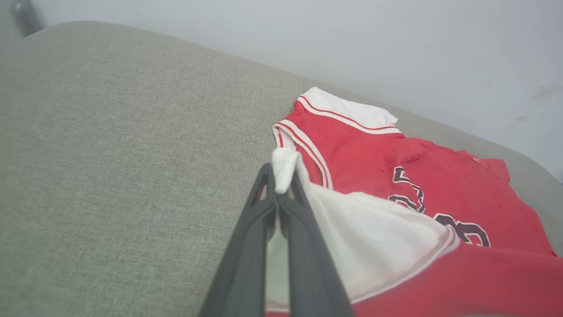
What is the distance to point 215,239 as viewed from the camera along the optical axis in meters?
0.192

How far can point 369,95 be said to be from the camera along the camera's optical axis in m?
0.657

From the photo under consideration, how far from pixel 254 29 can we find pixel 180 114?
391mm

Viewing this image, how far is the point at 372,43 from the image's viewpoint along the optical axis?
1.816 ft

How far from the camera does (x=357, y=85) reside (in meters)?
0.638

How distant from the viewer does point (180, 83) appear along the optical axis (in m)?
0.304

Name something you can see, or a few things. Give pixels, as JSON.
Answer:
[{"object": "white sleeve", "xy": [362, 237]}]

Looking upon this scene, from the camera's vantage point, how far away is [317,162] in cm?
26.2

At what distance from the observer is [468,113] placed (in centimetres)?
67.7

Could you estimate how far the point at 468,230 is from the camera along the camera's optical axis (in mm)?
273

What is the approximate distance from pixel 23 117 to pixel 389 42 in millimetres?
657

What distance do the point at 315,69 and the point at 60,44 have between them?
506 millimetres

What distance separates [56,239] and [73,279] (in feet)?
0.107

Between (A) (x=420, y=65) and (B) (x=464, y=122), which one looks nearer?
(A) (x=420, y=65)

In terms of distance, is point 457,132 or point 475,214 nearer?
point 475,214

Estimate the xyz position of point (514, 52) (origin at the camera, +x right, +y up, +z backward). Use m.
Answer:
(0.584, 0.265, -0.537)

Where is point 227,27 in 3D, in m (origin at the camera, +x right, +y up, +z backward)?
(-0.131, 0.318, -0.555)

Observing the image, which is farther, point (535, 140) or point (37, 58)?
point (535, 140)
